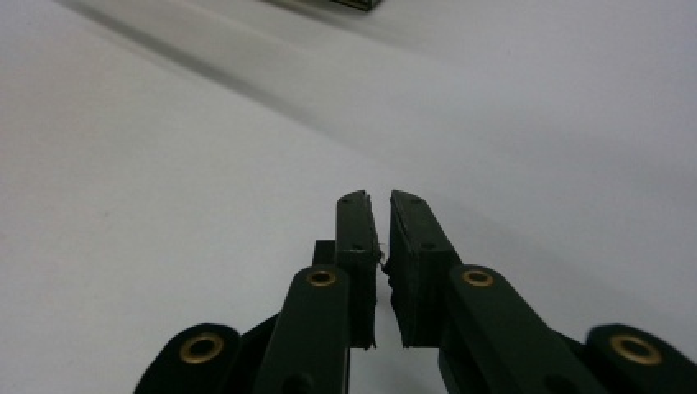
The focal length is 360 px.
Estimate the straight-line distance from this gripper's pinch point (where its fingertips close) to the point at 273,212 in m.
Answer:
0.055

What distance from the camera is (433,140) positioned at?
160mm

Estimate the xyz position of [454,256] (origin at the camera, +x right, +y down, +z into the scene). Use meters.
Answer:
(0.023, 0.013, 0.075)

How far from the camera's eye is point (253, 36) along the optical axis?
21.3cm

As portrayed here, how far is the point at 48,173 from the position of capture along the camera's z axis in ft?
0.576

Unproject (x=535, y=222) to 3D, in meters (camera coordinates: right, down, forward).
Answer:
(0.071, 0.010, 0.135)

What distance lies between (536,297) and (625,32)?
154 millimetres

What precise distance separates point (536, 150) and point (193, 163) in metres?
0.154

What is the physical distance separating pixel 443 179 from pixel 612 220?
6.3cm

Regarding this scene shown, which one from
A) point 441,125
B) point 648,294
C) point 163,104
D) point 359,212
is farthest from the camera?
point 163,104

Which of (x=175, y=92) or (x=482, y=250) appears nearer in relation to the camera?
(x=482, y=250)

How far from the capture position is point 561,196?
14.0 cm

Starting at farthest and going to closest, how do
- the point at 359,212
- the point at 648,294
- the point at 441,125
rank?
the point at 441,125 > the point at 648,294 > the point at 359,212

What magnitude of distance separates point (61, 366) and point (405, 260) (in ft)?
0.437

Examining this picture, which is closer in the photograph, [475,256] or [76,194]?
[475,256]

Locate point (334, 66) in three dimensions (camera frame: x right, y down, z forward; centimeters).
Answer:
(-0.7, -7.0, 19.2)

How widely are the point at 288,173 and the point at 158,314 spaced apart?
0.075 meters

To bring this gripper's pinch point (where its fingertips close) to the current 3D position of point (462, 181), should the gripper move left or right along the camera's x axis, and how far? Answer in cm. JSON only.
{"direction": "right", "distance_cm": 3.9}

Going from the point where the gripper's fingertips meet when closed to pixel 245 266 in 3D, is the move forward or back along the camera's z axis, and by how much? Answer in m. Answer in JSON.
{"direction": "forward", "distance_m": 0.027}

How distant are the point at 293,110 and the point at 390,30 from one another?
0.076 metres

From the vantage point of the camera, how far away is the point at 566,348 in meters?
0.052

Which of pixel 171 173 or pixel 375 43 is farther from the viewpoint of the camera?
pixel 375 43

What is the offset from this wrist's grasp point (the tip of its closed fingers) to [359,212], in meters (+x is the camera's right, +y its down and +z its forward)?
(-0.006, -0.002, -0.021)

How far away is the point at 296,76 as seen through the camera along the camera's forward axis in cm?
19.1

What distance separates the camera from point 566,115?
159 millimetres

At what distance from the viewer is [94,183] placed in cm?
16.9

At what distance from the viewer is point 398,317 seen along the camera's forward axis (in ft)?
0.285
